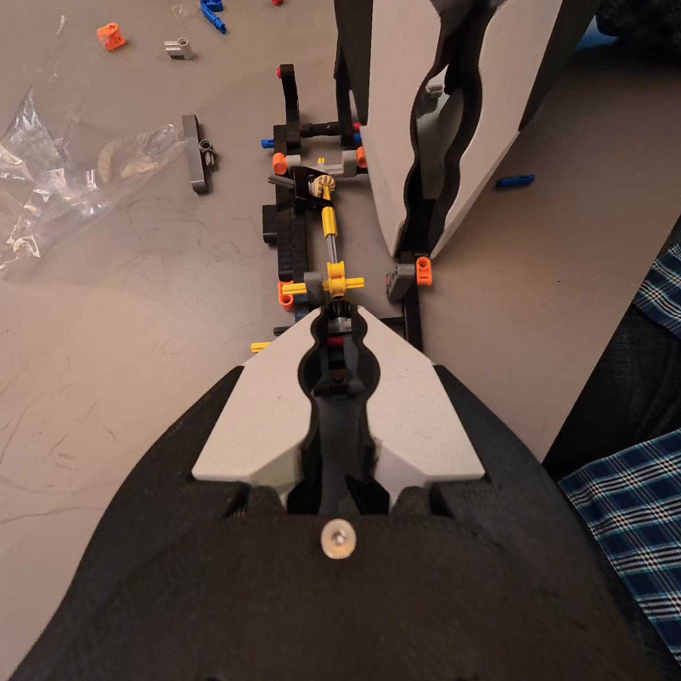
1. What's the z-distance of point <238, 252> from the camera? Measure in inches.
around 6.5 in
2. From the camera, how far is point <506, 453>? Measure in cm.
around 6.8 cm
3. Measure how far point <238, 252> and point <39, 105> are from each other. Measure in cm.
around 16.3 cm
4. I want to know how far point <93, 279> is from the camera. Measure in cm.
around 15.5 cm
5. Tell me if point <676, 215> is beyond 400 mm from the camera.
nope
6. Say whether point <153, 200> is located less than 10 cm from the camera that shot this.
nope
